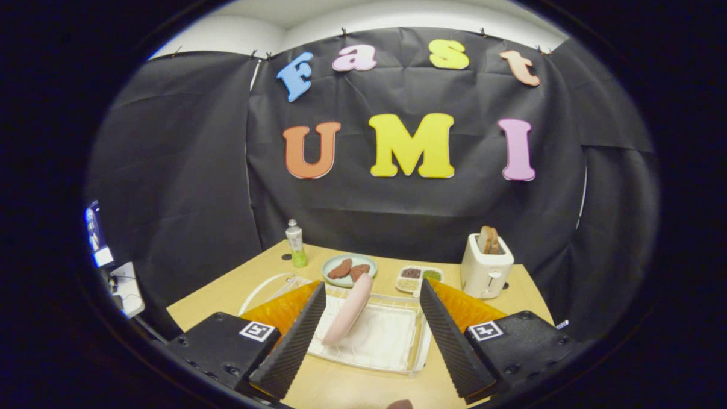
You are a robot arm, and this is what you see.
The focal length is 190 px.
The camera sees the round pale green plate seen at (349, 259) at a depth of 29.3in.
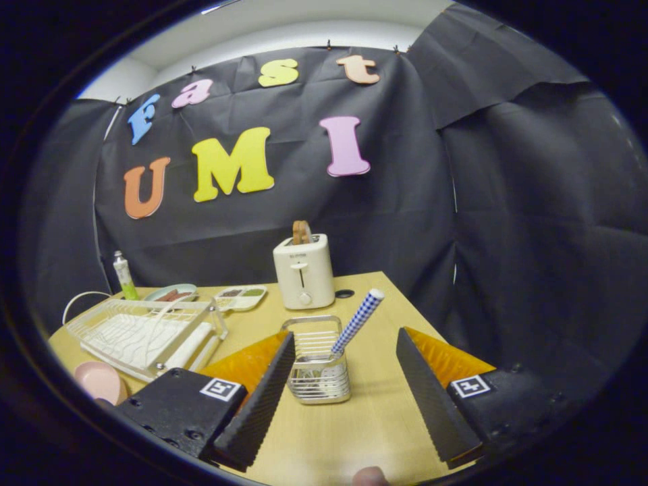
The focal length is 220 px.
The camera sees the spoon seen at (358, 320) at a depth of 7.3in.
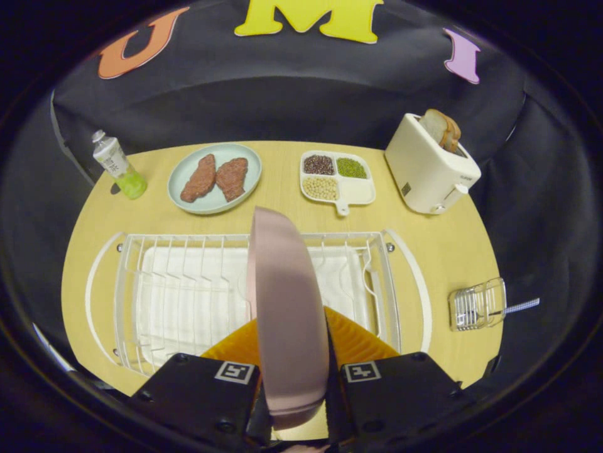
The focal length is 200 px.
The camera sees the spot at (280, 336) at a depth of 3.1in.
